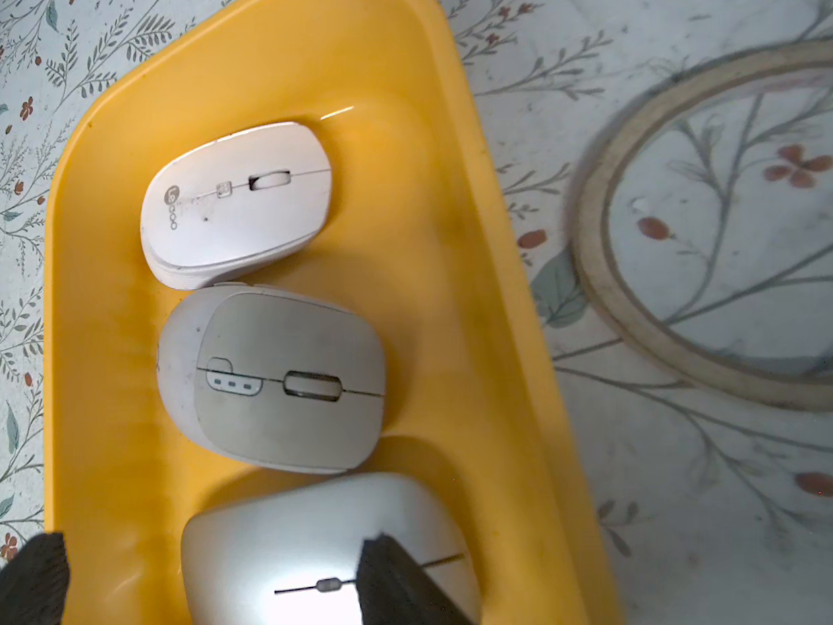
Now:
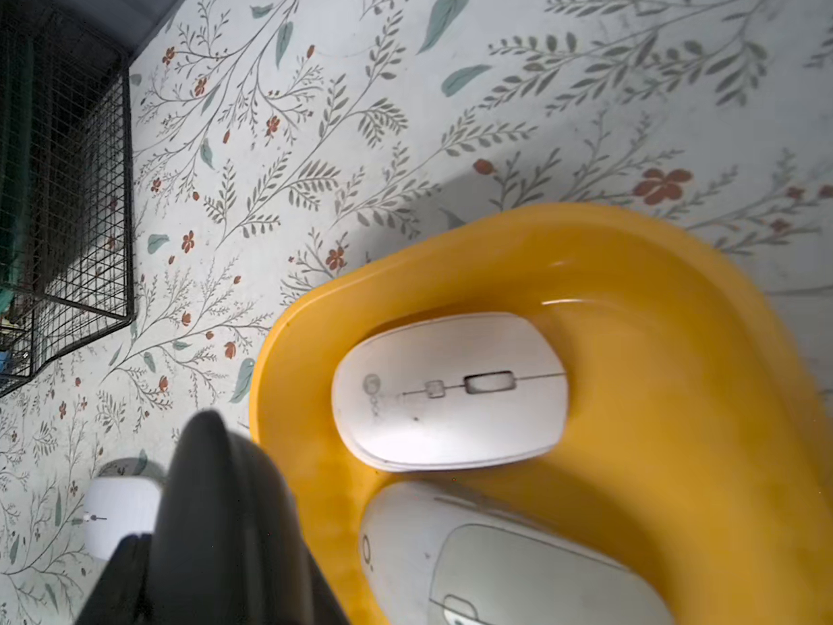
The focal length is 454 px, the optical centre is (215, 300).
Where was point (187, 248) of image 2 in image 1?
[26, 115]
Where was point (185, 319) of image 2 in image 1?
[18, 188]
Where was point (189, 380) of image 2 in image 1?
[17, 249]
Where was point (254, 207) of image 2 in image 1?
[94, 66]
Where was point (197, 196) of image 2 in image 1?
[40, 60]
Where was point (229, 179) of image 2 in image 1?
[72, 41]
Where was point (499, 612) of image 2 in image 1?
[250, 363]
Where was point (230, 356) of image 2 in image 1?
hidden
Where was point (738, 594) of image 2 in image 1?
[435, 335]
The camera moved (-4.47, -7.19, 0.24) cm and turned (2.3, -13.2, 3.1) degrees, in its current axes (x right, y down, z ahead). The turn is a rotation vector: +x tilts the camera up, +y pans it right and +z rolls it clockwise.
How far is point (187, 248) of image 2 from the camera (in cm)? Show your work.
Same point in image 1: (26, 115)
Lens distortion: small, but non-square pixels can throw off triangulation
Estimated depth ≈ 37.4 cm
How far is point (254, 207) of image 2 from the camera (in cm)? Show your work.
Same point in image 1: (94, 66)
Lens distortion: small, but non-square pixels can throw off triangulation
Estimated depth ≈ 32.5 cm
